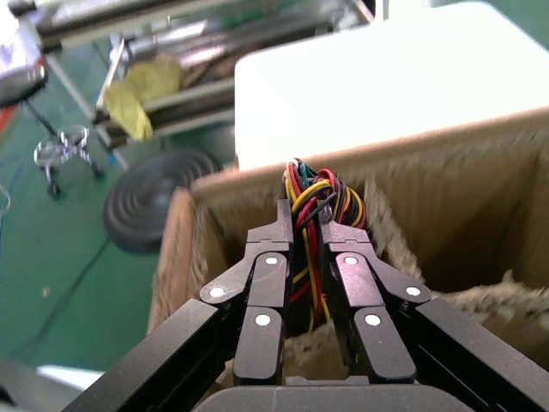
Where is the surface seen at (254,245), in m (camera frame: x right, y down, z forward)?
(-0.007, 0.013, 0.125)

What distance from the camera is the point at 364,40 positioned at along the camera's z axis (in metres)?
0.845

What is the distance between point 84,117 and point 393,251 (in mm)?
2875

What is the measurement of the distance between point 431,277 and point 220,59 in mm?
1529

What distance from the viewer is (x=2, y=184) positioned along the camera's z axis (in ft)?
7.668

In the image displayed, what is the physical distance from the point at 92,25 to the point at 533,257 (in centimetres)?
129.4

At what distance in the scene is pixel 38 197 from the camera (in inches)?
85.17

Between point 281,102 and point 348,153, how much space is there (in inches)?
22.95

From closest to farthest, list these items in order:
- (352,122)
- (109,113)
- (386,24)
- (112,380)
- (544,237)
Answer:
(112,380), (544,237), (352,122), (386,24), (109,113)

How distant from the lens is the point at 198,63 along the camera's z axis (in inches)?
64.05

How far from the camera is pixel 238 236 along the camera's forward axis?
223 mm

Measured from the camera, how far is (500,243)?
246mm

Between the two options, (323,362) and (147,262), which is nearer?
(323,362)

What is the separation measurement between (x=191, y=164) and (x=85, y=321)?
0.984 meters

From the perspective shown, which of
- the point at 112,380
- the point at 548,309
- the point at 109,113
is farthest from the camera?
the point at 109,113

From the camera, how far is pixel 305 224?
0.506 ft

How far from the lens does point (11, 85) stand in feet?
5.930

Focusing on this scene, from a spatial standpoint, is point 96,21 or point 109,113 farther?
point 109,113

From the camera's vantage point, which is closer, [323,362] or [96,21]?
[323,362]

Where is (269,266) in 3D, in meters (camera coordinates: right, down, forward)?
(-0.001, 0.018, 0.112)

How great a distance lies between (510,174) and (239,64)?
2.577ft

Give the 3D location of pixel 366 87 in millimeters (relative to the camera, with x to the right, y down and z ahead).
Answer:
(179, -229, 728)

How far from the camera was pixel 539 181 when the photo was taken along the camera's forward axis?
0.198 meters
